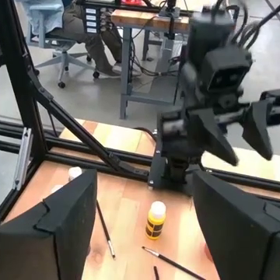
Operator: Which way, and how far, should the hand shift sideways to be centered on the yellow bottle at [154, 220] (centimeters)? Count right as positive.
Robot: 4.7
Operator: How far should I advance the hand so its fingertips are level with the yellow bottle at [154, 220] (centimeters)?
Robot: 30.0
